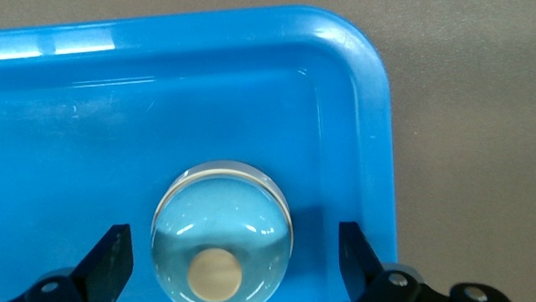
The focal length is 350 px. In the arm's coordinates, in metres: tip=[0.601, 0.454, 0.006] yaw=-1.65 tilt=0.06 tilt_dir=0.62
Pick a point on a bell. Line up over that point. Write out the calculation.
Bell: pixel (221, 237)
Going straight down, the gripper lands at: (234, 229)
Gap right in the picture ≈ -0.002 m
Gap up in the picture ≈ 0.010 m, after correcting for the viewing angle (in raw pixels, the point is below the landing spot)
Picture right, in the arm's axes = (cos(yaw), sin(yaw)) = (cos(-1.65), sin(-1.65)) = (-0.079, -0.997)
Picture up, in the arm's axes = (-sin(yaw), cos(yaw)) = (0.997, -0.079)
Move = gap right × picture right + gap up × picture up = -0.002 × (-0.079, -0.997) + 0.010 × (0.997, -0.079) = (0.010, 0.001) m
Target = tip + move = (0.601, 0.454) + (0.010, 0.001) = (0.611, 0.455) m
Length of the move = √(0.010² + 0.001²) = 0.010 m
Lined up before the move (within 0.02 m)? 0.010 < 0.02, so yes
